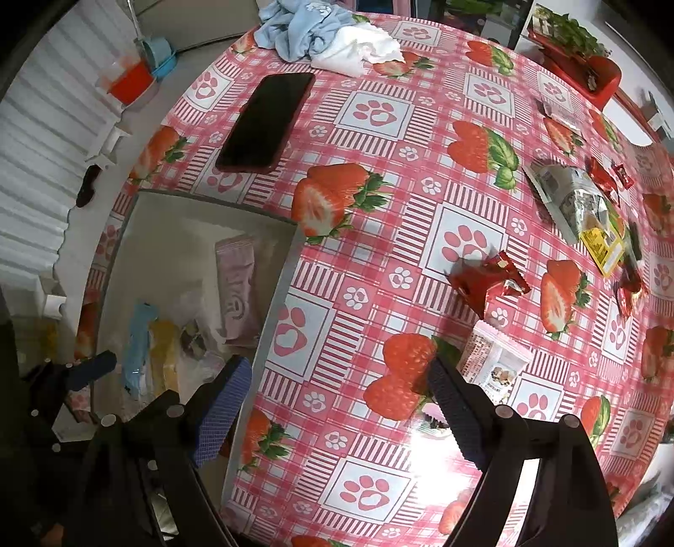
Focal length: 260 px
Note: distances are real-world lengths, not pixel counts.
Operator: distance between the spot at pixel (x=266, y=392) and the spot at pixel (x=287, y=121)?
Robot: 28.5 centimeters
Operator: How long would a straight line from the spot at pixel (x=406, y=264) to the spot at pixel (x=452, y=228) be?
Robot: 5.8 centimeters
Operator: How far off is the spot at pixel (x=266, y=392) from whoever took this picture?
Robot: 21.7 centimeters
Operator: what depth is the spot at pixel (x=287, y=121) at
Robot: 24.7 centimeters
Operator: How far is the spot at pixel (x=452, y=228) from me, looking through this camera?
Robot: 22.1 centimeters
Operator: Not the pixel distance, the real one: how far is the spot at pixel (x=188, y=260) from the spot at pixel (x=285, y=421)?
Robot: 18.7 centimeters
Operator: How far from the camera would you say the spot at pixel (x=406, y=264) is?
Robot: 22.1 centimeters
